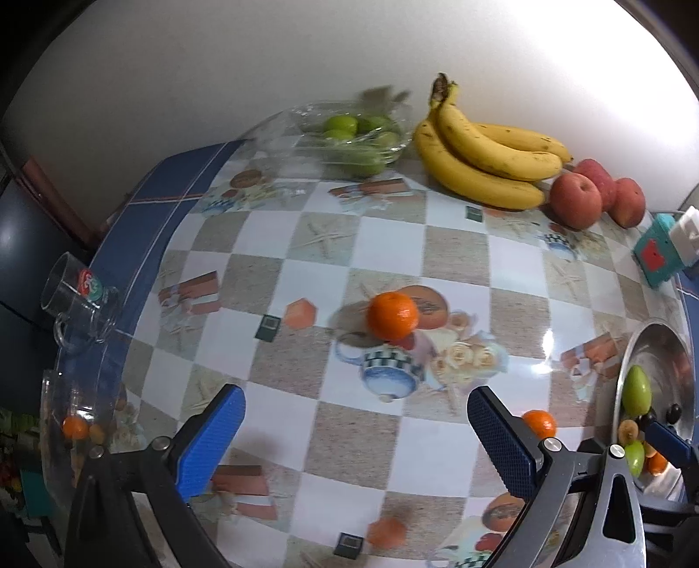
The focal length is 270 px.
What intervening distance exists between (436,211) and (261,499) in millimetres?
327

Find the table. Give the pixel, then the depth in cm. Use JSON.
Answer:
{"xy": [385, 245], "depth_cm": 25.6}

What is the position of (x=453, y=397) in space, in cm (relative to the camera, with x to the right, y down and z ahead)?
(8.0, 7.2, 19.6)

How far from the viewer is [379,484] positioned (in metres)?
0.17

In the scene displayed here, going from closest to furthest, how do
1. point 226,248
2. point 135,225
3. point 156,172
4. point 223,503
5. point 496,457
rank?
1. point 496,457
2. point 223,503
3. point 226,248
4. point 135,225
5. point 156,172

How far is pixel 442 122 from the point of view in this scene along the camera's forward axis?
0.772ft

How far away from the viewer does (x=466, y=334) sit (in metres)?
0.21

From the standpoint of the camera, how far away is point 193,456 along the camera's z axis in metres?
0.06

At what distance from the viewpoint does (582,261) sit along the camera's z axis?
22.7 centimetres

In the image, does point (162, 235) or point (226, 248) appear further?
point (162, 235)

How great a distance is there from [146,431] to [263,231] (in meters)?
0.26

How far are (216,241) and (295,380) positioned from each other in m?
0.19

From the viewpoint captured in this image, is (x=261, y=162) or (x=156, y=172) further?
(x=156, y=172)

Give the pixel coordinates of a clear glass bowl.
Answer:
[57,420]

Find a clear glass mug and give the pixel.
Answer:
(81,297)

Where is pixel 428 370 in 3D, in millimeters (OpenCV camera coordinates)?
(60, 51, 207)

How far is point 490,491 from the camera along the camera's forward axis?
0.518ft

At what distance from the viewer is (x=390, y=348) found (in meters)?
0.22

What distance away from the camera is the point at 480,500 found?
15.6cm

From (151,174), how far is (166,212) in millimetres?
214
